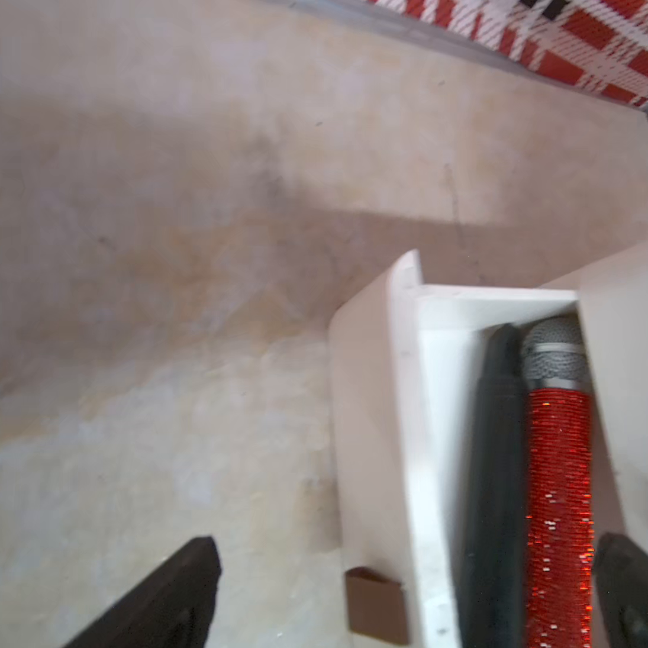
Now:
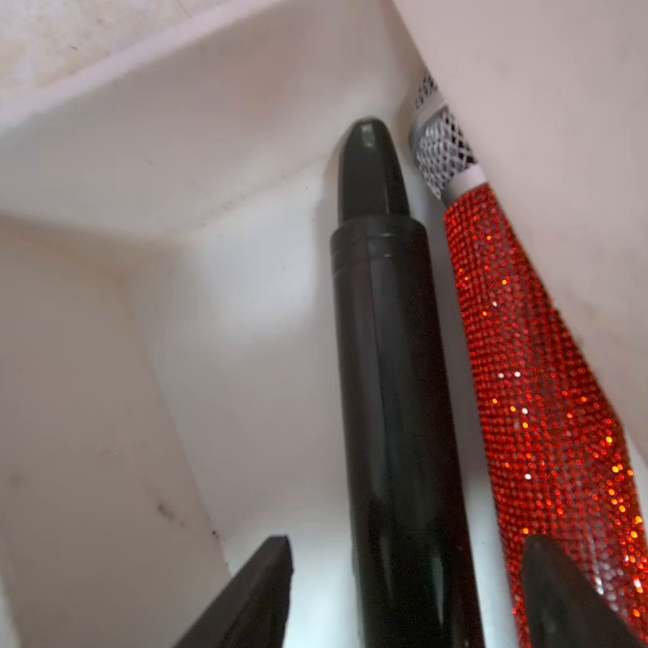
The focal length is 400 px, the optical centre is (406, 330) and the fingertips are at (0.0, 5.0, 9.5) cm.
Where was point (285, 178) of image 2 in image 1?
[460, 328]
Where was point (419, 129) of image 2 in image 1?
[543, 349]
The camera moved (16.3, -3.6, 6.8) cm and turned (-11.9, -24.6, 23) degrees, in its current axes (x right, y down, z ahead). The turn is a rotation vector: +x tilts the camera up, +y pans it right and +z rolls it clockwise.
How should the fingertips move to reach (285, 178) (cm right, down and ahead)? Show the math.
Same point in image 1: (460, 328)
Lens distortion: small
Corrected for the turn = (460, 328) rotated by (11.9, 24.6, -23) degrees = (634, 172)
Disparity in x = 634 - 285 = 349 px
Pixels from centre = 634 - 406 = 228 px
Depth = (focal length * move right - pixels from centre * move ahead) / disparity = (400 * 16.3 - 228 * 6.8) / 349 = (6520 - 1550.4) / 349 = 4969.6 / 349 = 14.2 cm
Right of the camera ~ -4.3 cm
Down from the camera ~ -5.1 cm
From the fingertips = (right, down, depth) - fingertips = (-4.3, -5.1, 14.2) - (0.0, 5.0, 9.5) = (-4.3, -10.1, 4.7) cm
Would closing now pinch that exact spot? no
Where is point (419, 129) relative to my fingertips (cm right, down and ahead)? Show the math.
Same point in image 1: (543, 349)
Lens distortion: small
Corrected for the turn = (543, 349) rotated by (11.9, 24.6, -23) degrees = (765, 142)
Disparity in x = 765 - 419 = 346 px
Pixels from centre = 765 - 406 = 359 px
Depth = (focal length * move right - pixels from centre * move ahead) / disparity = (400 * 16.3 - 359 * 6.8) / 346 = (6520 - 2441.2) / 346 = 4078.8 / 346 = 11.8 cm
Right of the camera ~ 0.4 cm
Down from the camera ~ -5.6 cm
From the fingertips = (right, down, depth) - fingertips = (0.4, -5.6, 11.8) - (0.0, 5.0, 9.5) = (0.4, -10.6, 2.3) cm
Would closing now pinch that exact spot? no
